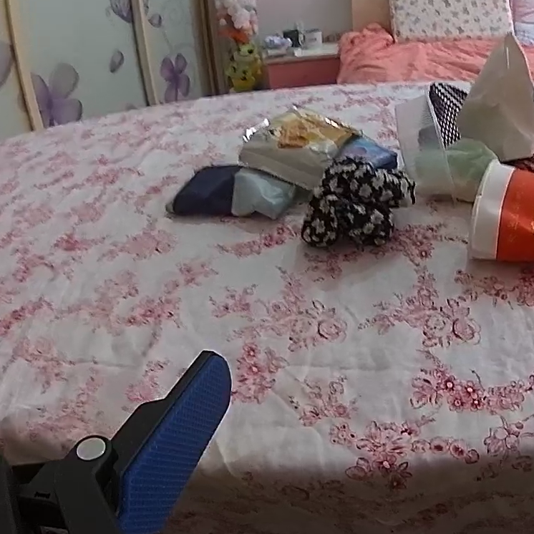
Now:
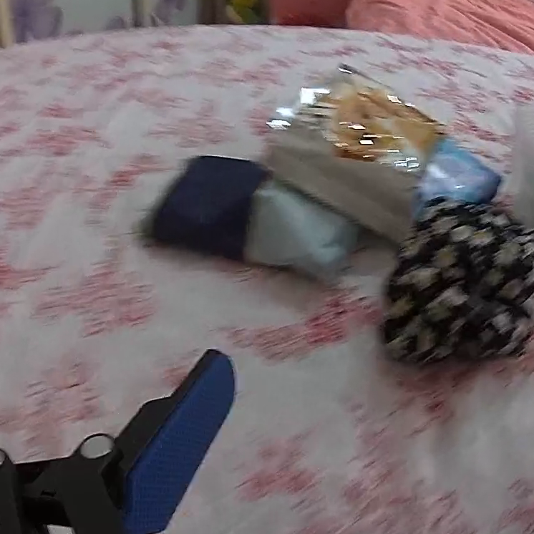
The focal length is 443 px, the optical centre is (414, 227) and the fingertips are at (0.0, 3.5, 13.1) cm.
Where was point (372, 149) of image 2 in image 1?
[303, 143]
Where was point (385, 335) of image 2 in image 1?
[303, 234]
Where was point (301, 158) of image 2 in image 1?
[260, 153]
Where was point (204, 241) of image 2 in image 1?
[206, 208]
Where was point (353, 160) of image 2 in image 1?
[289, 149]
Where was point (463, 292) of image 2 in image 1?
[338, 196]
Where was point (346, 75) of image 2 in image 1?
[296, 110]
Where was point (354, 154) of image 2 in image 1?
[290, 145]
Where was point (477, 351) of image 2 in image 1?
[351, 231]
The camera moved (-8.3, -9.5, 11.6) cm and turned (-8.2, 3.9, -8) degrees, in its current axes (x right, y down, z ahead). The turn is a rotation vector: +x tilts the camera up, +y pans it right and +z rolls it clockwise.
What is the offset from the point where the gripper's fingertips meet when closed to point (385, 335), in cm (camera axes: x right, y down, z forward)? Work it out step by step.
In image 1: (303, 234)
Lens distortion: small
Corrected for the turn = (303, 234) rotated by (8.2, -3.9, 8) degrees = (274, 152)
Parallax in y = 152 - 335 = -183 px
Pixels from centre = 152 - 227 = -75 px
Depth = (focal length × move down - pixels from centre × move ahead) / parallax = (443 × (-9.5) - (-75) × 11.6) / (-183) = (-4208.5 - (-870)) / (-183) = -3338.5 / (-183) = 18.2 cm
Right of the camera = (x - centre x) × depth / focal length = (385 - 414) × 18.2 / 443 = -1.2 cm
Down from the camera = (y - centre y) × depth / focal length = (335 - 227) × 18.2 / 443 = 4.4 cm
From the fingertips = (right, down, depth) - fingertips = (-1.2, 4.4, 18.2) - (0.0, 3.5, 13.1) = (-1.2, 0.9, 5.1) cm
Between the fingers? no
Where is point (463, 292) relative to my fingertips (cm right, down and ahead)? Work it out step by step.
In image 1: (338, 196)
Lens distortion: small
Corrected for the turn = (338, 196) rotated by (8.2, -3.9, 8) degrees = (314, 118)
Parallax in y = 118 - 292 = -174 px
Pixels from centre = 118 - 227 = -109 px
Depth = (focal length × move down - pixels from centre × move ahead) / parallax = (443 × (-9.5) - (-109) × 11.6) / (-174) = (-4208.5 - (-1264.4)) / (-174) = -2944.1 / (-174) = 16.9 cm
Right of the camera = (x - centre x) × depth / focal length = (463 - 414) × 16.9 / 443 = 1.9 cm
Down from the camera = (y - centre y) × depth / focal length = (292 - 227) × 16.9 / 443 = 2.5 cm
From the fingertips = (right, down, depth) - fingertips = (1.9, 2.5, 16.9) - (0.0, 3.5, 13.1) = (1.9, -1.0, 3.8) cm
Between the fingers? no
